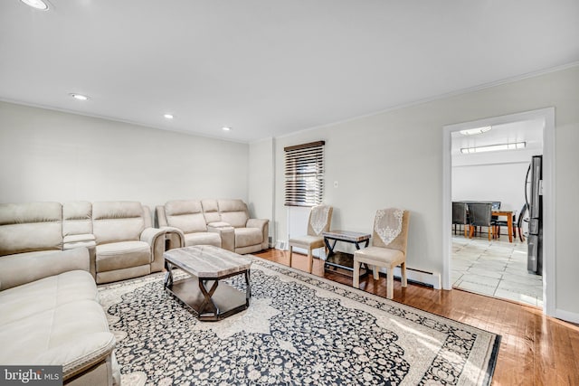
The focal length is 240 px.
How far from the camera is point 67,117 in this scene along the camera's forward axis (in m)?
3.85

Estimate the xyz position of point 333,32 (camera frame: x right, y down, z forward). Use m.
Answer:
(0.35, -1.30, 1.96)

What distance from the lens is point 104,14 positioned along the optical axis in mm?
1771

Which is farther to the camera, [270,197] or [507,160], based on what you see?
[507,160]

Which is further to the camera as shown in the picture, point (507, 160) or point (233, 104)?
point (507, 160)

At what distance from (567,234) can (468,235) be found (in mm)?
5448

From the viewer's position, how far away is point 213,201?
17.5 feet

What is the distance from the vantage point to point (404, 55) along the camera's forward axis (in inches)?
89.7

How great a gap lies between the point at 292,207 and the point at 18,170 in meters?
4.38

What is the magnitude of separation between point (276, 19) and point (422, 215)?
2952mm

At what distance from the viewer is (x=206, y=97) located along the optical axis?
330 cm

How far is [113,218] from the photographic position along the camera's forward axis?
3.97m

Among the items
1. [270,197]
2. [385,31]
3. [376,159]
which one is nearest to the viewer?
[385,31]

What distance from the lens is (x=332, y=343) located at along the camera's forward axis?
2.03 meters

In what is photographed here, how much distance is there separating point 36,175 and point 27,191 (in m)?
0.25

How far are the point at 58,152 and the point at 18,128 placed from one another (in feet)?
1.66

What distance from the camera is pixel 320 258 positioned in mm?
4598

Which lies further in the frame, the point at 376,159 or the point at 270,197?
the point at 270,197

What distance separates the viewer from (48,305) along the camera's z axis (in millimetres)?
1704

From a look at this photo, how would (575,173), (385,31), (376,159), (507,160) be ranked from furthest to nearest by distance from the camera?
(507,160)
(376,159)
(575,173)
(385,31)

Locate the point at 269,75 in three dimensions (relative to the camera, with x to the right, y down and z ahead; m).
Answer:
(-0.23, -1.30, 2.69)

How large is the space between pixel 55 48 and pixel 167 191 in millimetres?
2995

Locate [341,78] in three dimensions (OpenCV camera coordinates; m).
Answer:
(0.59, -1.30, 2.76)
